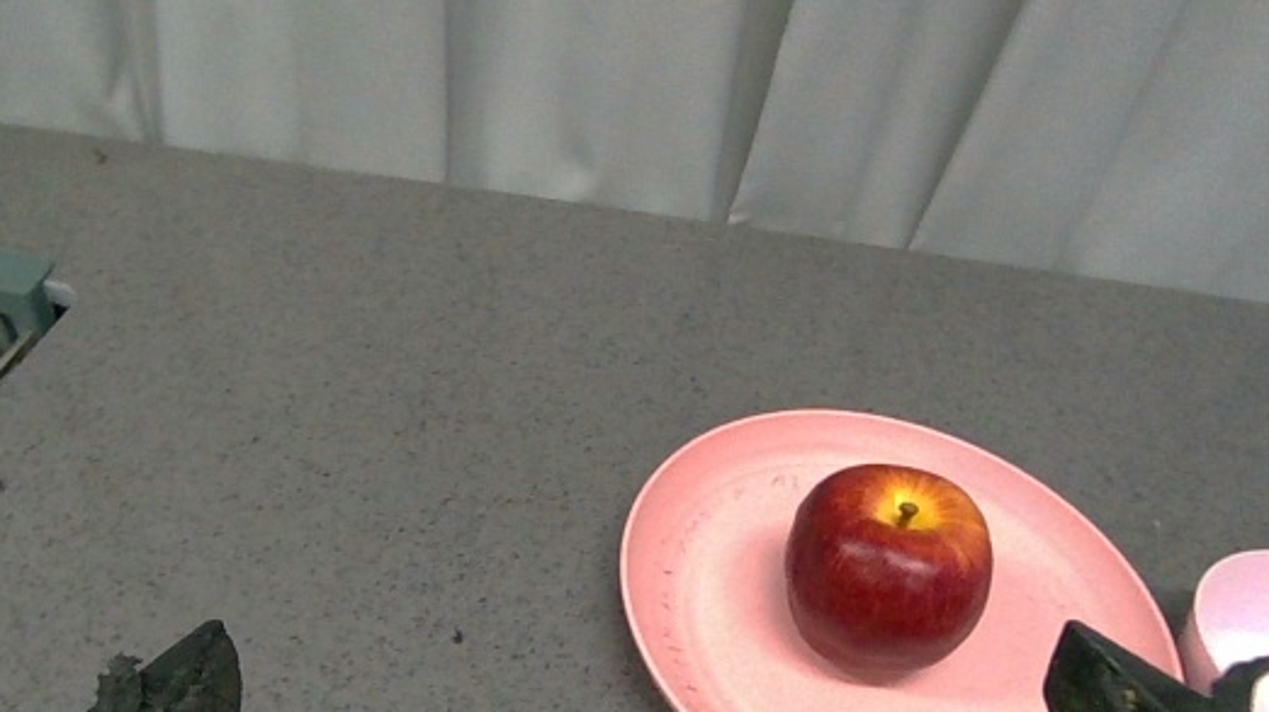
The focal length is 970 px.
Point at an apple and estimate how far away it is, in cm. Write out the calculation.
Pixel: (888, 562)
Endpoints: (786, 568), (993, 568)
Size in pixels = 993 − 786 = 207 px
True size ≈ 7.4 cm
Depth = focal length × true size / size in pixels = 970 × 7.4 / 207 = 34.7 cm
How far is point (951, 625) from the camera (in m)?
0.352
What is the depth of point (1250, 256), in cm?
65.3
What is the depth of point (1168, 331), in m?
0.630
